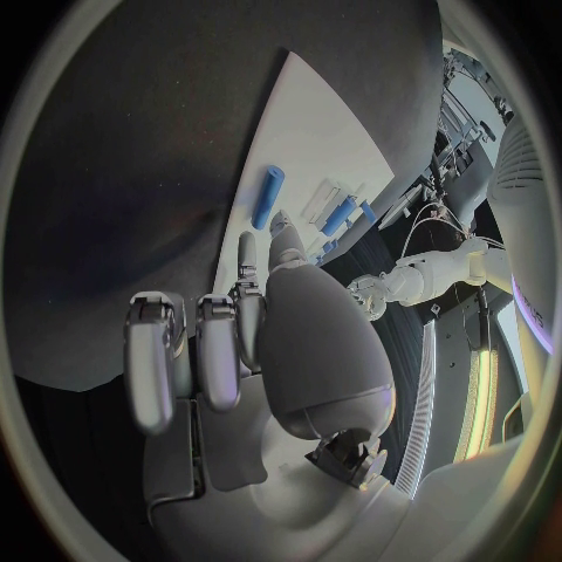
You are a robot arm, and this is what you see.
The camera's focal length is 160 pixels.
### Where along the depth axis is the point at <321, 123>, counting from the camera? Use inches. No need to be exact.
4

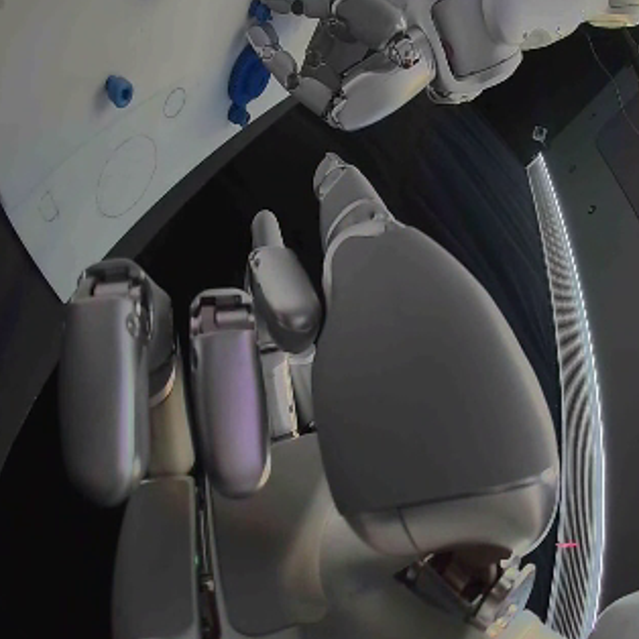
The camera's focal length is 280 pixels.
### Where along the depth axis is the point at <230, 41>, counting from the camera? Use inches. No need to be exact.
7

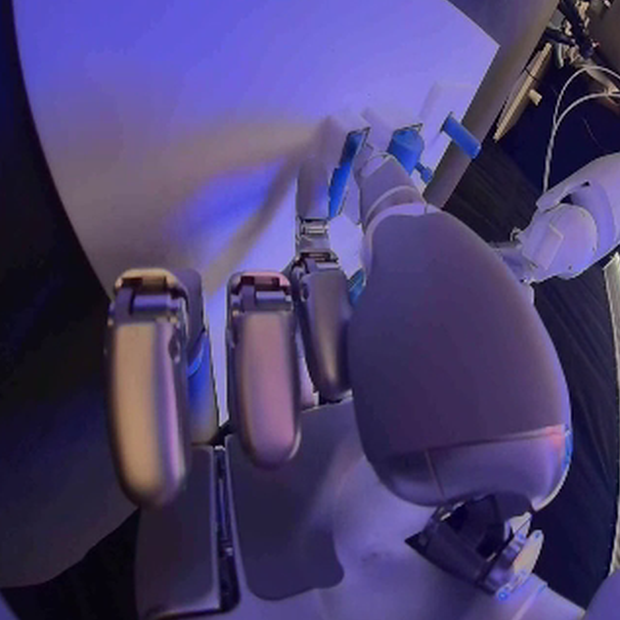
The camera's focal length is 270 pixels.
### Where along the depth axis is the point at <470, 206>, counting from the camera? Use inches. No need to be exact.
52

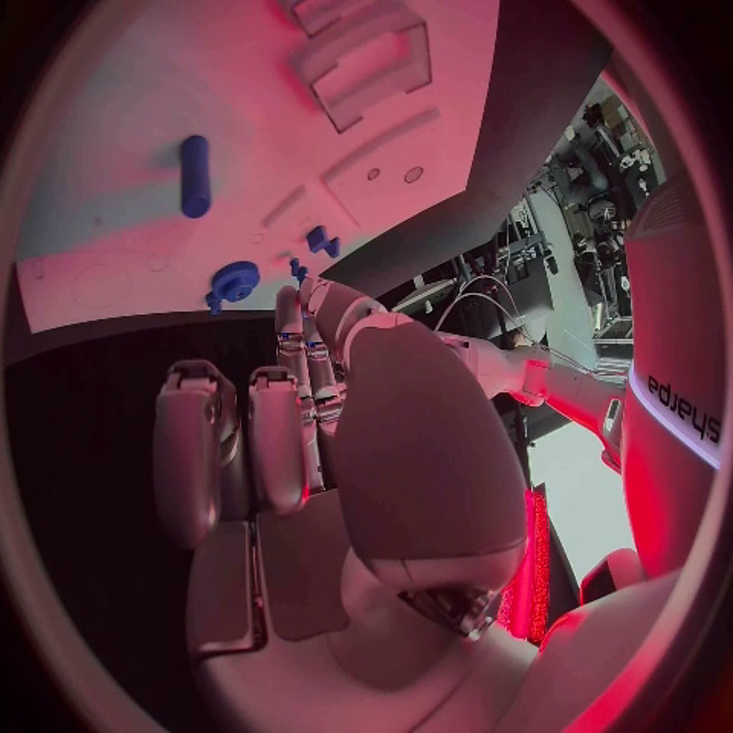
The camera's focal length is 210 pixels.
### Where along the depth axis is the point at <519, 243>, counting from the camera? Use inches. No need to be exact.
43

